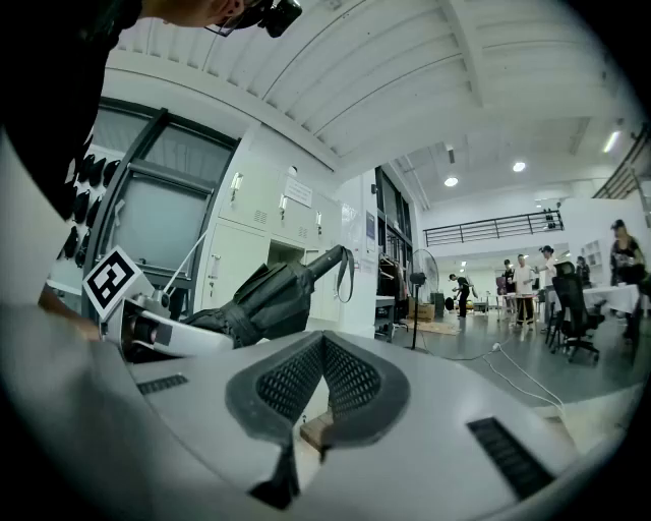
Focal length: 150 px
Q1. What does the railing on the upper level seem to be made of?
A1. Metal

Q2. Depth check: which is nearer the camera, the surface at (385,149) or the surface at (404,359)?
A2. In the comparison between the surface at (385,149) and the surface at (404,359), the closer to the camera is the surface at (404,359).

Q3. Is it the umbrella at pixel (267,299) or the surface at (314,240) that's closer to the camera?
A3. Between the umbrella at pixel (267,299) and the surface at (314,240), the one more in the foreground is the umbrella at pixel (267,299).

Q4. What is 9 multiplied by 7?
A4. 63

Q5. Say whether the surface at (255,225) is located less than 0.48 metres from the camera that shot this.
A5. No.

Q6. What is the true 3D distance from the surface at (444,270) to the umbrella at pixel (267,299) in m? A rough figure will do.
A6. A straight line from the surface at (444,270) to the umbrella at pixel (267,299) would be 6.9 metres long.

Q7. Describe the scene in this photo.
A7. A wide-angle view from a gripper shows its dark, textured fingers in front, with a folded dark item with a handle and wrist strap just beyond them. Behind are pale lockers and a glass-panelled door, and someone leans in at the upper left. To the right is a large bright room with several people, tables and office chairs under a high white ceiling.

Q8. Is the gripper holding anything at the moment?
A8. It doesn't appear to be.

